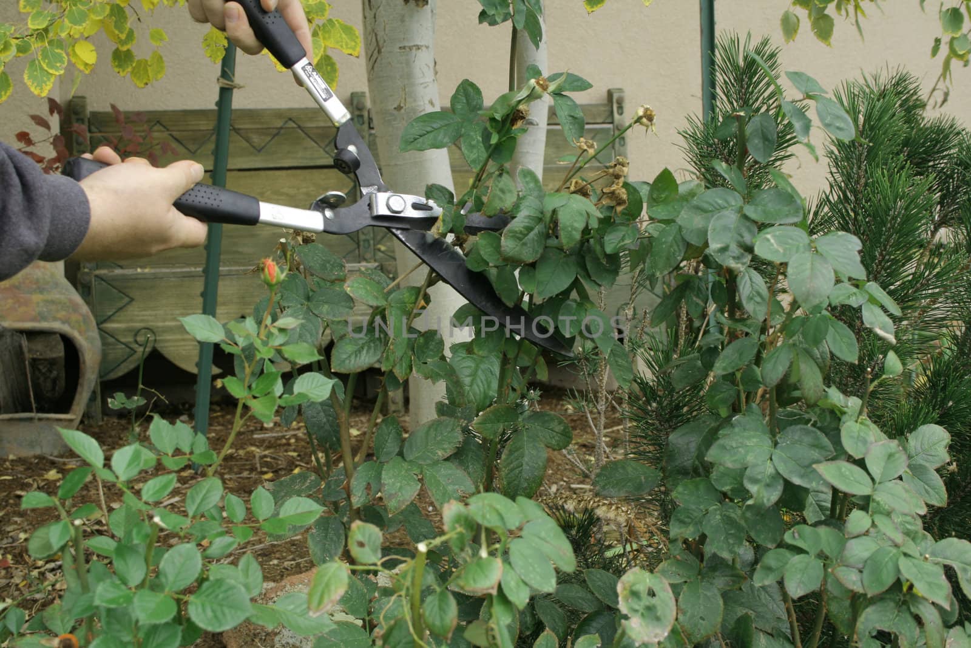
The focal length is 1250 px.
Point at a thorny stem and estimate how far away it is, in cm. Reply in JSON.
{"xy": [245, 383], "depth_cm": 99.3}
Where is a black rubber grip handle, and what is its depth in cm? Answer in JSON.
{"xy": [192, 198], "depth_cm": 111.4}
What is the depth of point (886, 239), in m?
1.152
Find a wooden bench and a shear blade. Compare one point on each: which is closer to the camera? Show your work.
Wooden bench: at (264, 175), depth ≈ 253.2 cm
Shear blade: at (476, 288), depth ≈ 114.4 cm
Comparison: 114.4 < 253.2
Closer to the camera: shear blade
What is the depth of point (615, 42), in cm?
277.6
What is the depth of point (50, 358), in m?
2.200
